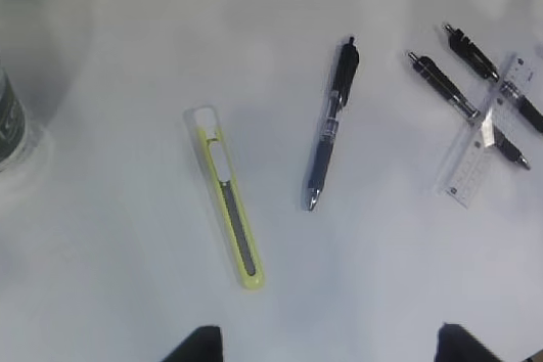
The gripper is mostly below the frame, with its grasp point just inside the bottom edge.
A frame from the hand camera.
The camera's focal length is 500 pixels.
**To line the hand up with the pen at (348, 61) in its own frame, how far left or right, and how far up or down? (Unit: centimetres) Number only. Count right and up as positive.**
[1.7, 5.3]

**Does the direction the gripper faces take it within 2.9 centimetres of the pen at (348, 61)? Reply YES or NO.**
NO.

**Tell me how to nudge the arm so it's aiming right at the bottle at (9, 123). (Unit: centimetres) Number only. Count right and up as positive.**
[-16.2, 3.0]

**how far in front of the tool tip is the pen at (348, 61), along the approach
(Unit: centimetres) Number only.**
31.5

